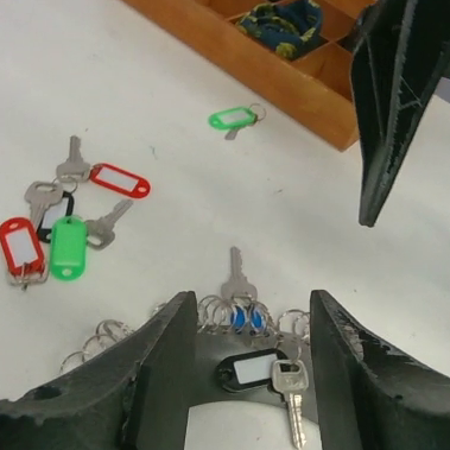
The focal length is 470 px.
- If the picture were rotated 90 degrees to the left, would the silver key at 236,287 sit below or above the red-tagged key at 118,181?
= above
- Suppose the red-tagged key at 118,181 gets flicked horizontally so it leaves the picture as soon as possible. Does it go left or right?
= left
